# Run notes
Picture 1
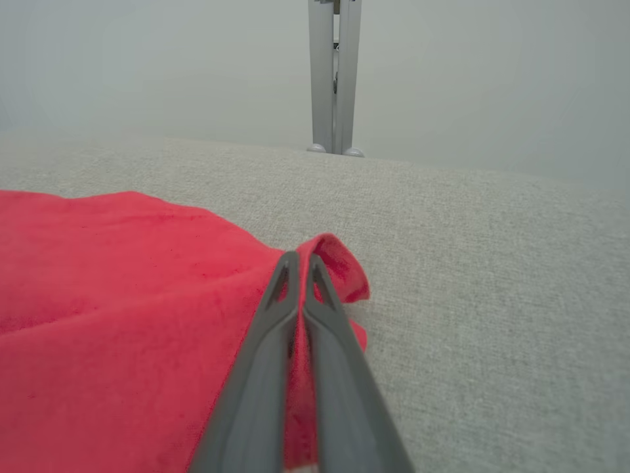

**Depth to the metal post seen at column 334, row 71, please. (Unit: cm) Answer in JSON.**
{"estimate_cm": 53.0}

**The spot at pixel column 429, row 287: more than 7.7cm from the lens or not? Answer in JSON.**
{"estimate": true}

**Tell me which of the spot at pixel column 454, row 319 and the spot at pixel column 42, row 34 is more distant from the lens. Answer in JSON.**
{"estimate": "spot at pixel column 42, row 34"}

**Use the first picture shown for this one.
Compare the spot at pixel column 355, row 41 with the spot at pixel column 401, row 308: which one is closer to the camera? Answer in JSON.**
{"estimate": "spot at pixel column 401, row 308"}

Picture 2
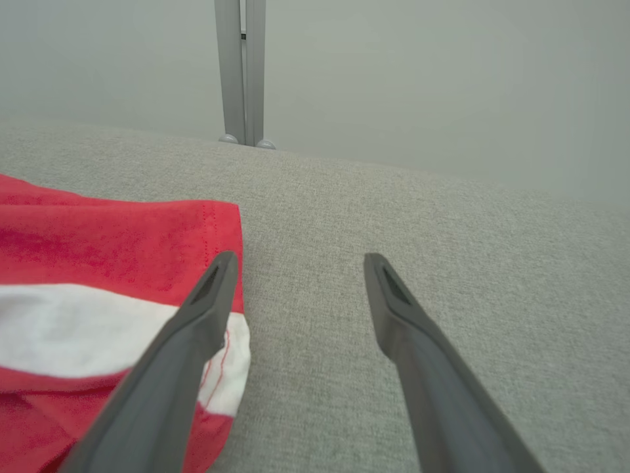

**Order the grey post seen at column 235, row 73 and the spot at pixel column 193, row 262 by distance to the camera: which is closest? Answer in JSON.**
{"estimate": "spot at pixel column 193, row 262"}

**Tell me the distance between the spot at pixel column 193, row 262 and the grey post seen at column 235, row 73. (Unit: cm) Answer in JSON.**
{"estimate_cm": 49.0}

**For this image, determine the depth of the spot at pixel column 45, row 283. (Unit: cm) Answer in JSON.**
{"estimate_cm": 11.1}

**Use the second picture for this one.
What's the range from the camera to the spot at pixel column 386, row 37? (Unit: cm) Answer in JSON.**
{"estimate_cm": 48.3}

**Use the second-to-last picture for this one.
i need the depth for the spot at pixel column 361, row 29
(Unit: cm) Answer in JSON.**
{"estimate_cm": 48.2}

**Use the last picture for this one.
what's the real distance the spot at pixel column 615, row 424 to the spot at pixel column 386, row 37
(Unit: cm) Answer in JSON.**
{"estimate_cm": 50.5}

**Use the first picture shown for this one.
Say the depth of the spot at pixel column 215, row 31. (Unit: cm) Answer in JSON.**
{"estimate_cm": 53.2}

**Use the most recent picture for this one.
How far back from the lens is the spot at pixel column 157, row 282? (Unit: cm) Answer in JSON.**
{"estimate_cm": 13.6}

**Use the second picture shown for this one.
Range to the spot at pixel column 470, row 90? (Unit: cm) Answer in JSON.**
{"estimate_cm": 51.8}

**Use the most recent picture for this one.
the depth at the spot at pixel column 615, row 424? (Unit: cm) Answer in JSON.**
{"estimate_cm": 14.4}

